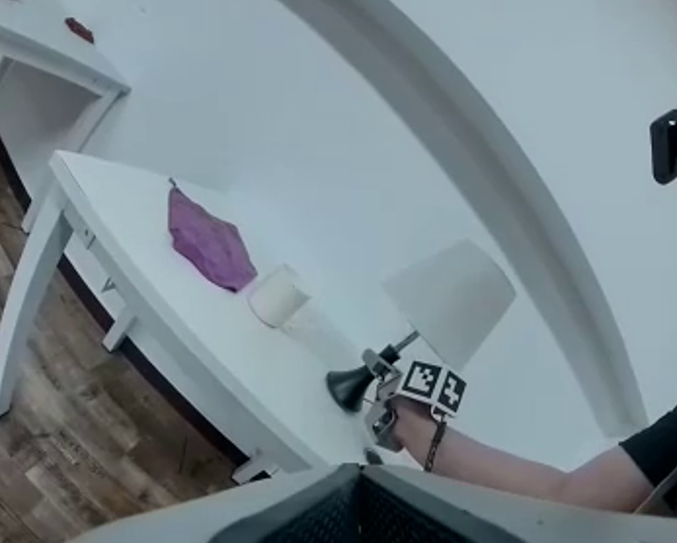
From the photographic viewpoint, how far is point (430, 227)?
0.888 m

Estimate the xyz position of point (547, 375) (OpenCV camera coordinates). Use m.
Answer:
(0.775, 0.364, 0.900)

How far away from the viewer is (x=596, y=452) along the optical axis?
0.910 metres

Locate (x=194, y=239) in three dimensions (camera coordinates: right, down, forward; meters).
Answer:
(-0.236, -0.057, 0.464)

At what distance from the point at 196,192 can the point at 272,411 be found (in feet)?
1.858

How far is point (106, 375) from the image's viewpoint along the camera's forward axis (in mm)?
836

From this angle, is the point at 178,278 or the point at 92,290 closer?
the point at 178,278

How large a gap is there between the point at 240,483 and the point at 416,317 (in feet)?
3.309

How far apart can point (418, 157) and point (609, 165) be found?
589 mm

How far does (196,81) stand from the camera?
86.5cm

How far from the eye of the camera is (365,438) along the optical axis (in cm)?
47.6

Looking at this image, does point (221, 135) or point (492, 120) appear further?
point (221, 135)

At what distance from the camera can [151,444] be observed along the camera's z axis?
30.84 inches

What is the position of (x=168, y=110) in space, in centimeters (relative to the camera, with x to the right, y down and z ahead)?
(-55.7, -54.9, 87.5)

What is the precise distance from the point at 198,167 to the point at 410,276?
773 mm

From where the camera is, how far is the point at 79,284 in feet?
3.098

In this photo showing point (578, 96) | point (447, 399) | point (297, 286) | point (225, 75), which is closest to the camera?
point (447, 399)

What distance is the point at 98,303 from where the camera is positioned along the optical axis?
0.948 meters

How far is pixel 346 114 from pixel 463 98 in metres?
0.340

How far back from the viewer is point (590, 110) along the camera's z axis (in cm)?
67.3

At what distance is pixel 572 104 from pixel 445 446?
3.169 feet

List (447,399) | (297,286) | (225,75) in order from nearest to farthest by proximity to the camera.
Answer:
1. (447,399)
2. (297,286)
3. (225,75)
